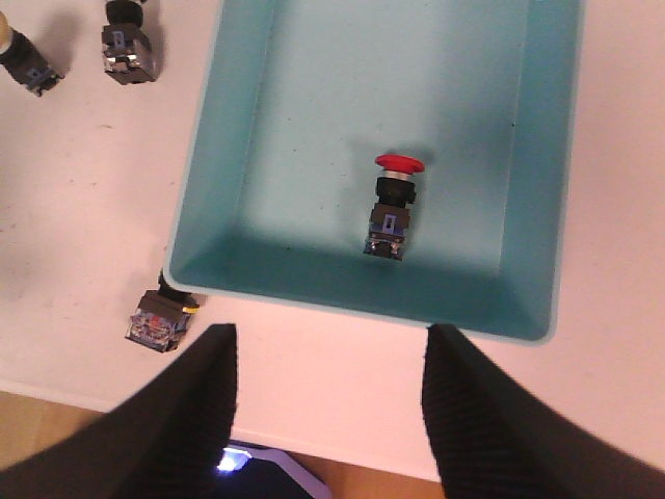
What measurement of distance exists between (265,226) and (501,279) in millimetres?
193

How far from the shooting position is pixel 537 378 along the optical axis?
39.9 cm

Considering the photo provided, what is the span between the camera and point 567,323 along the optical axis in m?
0.405

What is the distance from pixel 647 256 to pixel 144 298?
39.4cm

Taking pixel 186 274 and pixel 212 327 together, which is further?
pixel 186 274

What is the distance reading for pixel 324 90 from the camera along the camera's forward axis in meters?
0.438

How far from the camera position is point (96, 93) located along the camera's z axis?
1.474ft

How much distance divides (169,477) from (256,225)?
0.357m

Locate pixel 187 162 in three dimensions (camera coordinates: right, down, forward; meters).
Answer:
(-0.089, -0.047, 0.322)

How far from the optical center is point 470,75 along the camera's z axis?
1.431 ft

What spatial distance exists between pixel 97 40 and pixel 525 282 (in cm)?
40.9

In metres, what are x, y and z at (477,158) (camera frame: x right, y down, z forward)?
(0.123, -0.066, 0.427)

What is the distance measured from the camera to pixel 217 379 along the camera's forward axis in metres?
0.097

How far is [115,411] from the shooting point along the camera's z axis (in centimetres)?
7.7

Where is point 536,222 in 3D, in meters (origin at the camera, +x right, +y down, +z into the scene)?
(0.140, -0.010, 0.348)

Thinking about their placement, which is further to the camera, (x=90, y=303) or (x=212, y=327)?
(x=90, y=303)

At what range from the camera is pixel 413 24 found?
442 mm

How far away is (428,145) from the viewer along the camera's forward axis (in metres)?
0.430

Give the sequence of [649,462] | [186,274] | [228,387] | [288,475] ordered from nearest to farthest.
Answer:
1. [228,387]
2. [186,274]
3. [649,462]
4. [288,475]

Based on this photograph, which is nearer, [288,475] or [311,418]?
[311,418]

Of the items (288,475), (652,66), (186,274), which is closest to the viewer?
(186,274)

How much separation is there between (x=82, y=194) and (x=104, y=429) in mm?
411

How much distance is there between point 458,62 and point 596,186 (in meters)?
0.153
